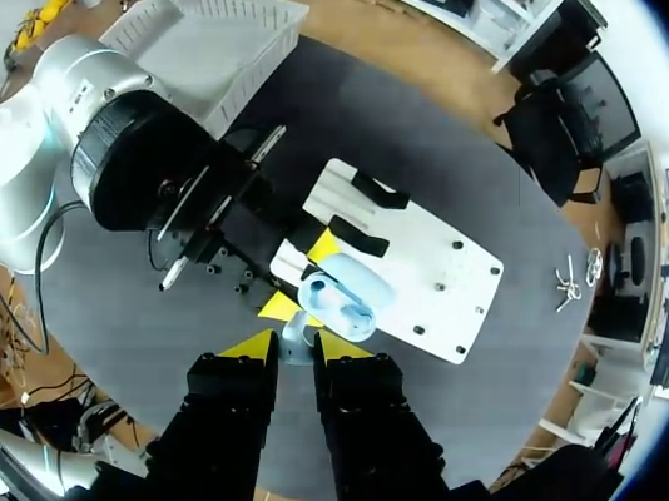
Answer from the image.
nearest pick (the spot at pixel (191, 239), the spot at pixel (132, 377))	spot at pixel (191, 239)
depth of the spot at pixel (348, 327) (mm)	145
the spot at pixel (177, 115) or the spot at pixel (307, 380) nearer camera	spot at pixel (177, 115)
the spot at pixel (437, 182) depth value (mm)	342
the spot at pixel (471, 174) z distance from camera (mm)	351
